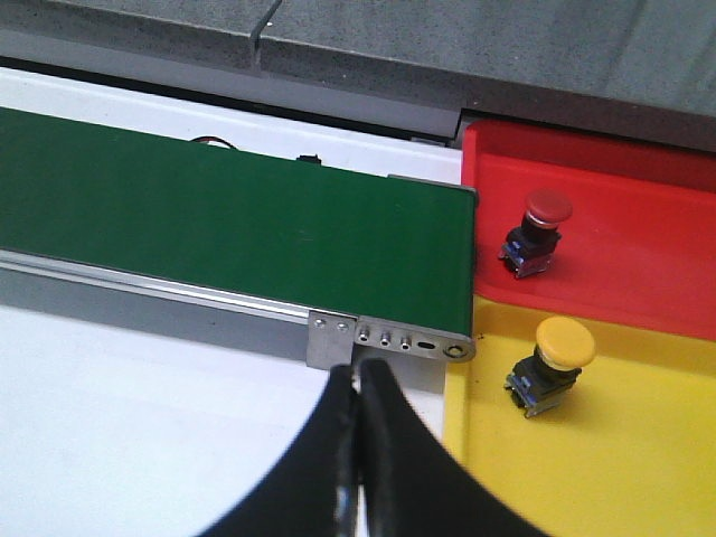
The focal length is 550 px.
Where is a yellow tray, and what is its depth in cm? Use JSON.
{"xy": [618, 461], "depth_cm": 38.4}
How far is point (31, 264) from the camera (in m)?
0.382
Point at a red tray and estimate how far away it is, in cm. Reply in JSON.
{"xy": [634, 256], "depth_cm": 52.2}
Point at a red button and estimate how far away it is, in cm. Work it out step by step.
Location: (548, 206)
Endpoints: (527, 205), (572, 205)
Size in the image = 572 - 527 = 45 px
Real size ≈ 3.5 cm
Depth = focal length * real size / size in the image = 550 * 3.5 / 45 = 42.8 cm
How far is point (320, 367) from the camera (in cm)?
41.6
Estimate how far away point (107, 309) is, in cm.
43.9
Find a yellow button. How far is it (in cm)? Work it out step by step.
Location: (565, 341)
Endpoints: (537, 343), (594, 343)
Size in the image = 594 - 537 = 57 px
Real size ≈ 3.6 cm
Depth = focal length * real size / size in the image = 550 * 3.6 / 57 = 34.7 cm
